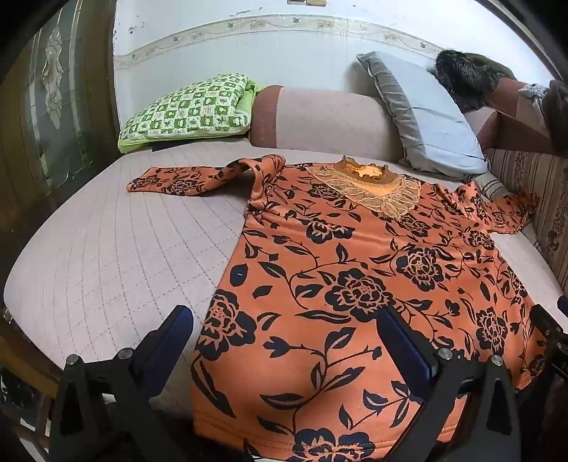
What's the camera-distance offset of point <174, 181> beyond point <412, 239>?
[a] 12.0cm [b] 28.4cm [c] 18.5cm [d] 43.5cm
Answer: a
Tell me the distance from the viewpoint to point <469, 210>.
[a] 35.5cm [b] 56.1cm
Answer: a
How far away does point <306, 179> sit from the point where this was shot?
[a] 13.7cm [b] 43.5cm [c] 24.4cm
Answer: b
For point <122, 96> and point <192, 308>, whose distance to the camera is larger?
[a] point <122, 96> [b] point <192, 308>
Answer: a
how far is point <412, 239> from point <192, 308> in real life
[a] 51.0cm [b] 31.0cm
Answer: b
